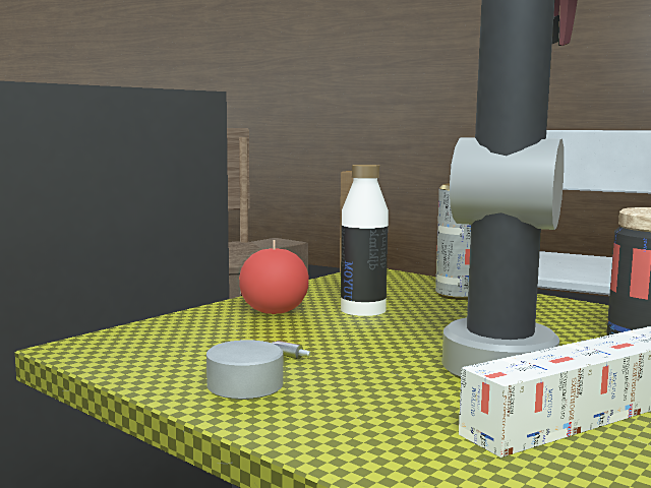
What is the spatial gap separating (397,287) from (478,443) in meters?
0.455

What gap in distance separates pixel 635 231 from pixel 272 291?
1.150ft

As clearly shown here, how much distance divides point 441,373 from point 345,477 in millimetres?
199

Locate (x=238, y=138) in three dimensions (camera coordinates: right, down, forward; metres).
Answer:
(-0.294, -0.356, 2.419)

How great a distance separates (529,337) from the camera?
58.6 cm

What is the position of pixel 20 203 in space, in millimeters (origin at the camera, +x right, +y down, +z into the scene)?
(-409, -54, 954)

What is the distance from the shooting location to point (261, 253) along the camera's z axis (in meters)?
0.765

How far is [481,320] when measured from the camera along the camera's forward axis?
58.4 cm

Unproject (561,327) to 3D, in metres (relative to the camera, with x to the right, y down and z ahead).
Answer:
(0.242, 0.086, 0.739)

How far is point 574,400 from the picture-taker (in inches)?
18.82

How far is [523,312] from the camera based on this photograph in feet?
1.892

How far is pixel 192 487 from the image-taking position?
4.121ft

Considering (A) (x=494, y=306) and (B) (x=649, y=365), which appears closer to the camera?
(B) (x=649, y=365)

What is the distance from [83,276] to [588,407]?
2.524 feet

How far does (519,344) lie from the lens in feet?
1.859

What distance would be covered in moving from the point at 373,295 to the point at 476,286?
0.203 metres

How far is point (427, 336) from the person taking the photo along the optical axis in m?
0.706

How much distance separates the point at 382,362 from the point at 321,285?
30.5 centimetres

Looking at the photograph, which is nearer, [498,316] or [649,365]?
[649,365]

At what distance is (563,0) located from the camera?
2.564 feet
